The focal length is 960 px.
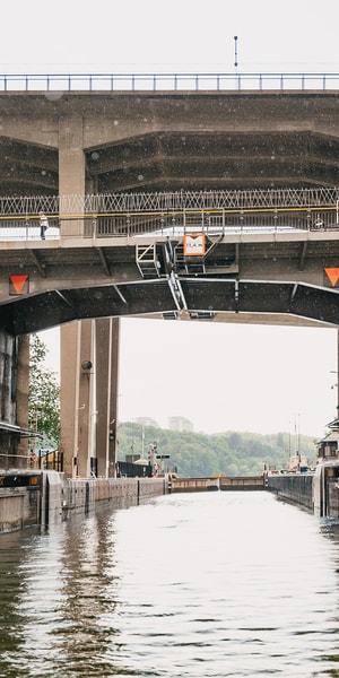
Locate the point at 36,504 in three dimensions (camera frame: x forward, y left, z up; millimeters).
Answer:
(47031, 6530, -8141)

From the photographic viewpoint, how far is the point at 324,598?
19188mm

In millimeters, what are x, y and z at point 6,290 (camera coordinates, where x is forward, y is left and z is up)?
(44656, 7625, 2243)

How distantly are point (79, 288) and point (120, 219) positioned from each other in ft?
59.5

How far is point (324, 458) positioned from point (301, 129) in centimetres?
2857

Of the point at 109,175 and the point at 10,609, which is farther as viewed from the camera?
the point at 109,175

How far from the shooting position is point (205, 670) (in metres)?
12.4

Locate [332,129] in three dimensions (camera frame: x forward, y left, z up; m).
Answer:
(57.22, -9.77, 12.54)

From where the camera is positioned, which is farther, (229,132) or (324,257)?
(229,132)

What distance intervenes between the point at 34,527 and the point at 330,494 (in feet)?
56.6

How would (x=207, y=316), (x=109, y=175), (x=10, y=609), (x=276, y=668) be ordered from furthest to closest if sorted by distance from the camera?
(x=109, y=175), (x=207, y=316), (x=10, y=609), (x=276, y=668)

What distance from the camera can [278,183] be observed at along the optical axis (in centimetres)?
6662

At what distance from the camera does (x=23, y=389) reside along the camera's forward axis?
5403cm

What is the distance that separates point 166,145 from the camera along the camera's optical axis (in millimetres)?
60156

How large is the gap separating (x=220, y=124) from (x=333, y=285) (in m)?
17.6

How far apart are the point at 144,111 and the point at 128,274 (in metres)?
16.3

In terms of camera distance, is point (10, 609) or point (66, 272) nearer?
point (10, 609)

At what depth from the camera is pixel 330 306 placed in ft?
156

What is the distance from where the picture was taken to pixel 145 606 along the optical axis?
1841 cm

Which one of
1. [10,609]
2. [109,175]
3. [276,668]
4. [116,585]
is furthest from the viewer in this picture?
[109,175]

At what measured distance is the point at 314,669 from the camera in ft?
40.9

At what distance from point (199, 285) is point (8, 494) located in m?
14.6

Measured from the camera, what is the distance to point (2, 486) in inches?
1614
